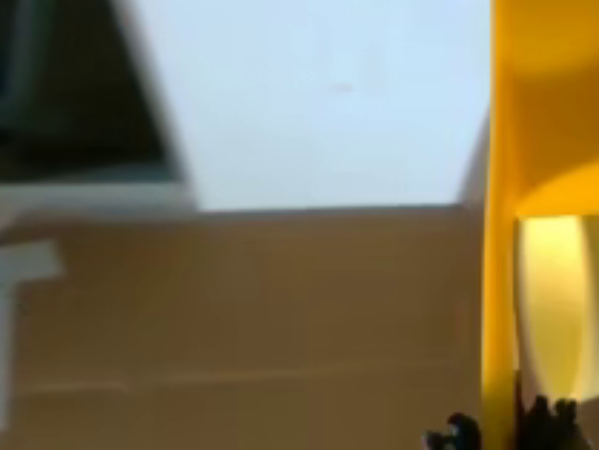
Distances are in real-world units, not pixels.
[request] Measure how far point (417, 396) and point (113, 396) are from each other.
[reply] Just about 0.37 m.
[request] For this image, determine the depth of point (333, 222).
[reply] Close to 1.29 m.
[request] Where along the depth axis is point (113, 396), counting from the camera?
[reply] Roughly 1.22 m.
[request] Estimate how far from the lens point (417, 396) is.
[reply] I'd say 1.21 m.
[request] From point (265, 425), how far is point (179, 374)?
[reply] Just about 0.13 m.
